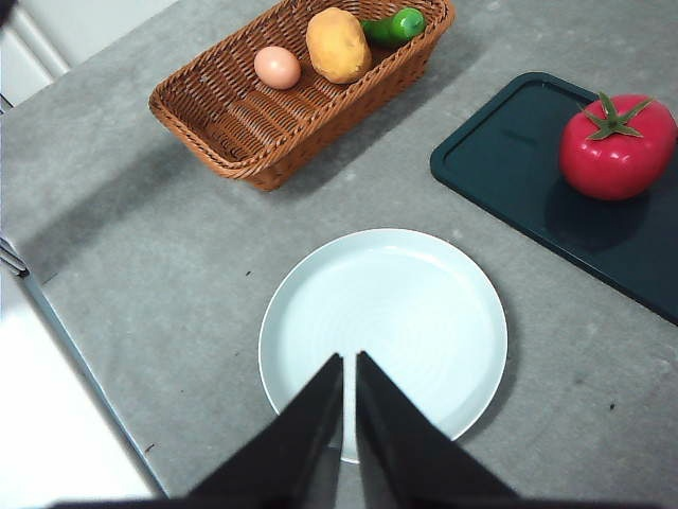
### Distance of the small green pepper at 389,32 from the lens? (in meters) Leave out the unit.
0.484

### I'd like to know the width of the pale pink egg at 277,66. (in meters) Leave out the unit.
0.051

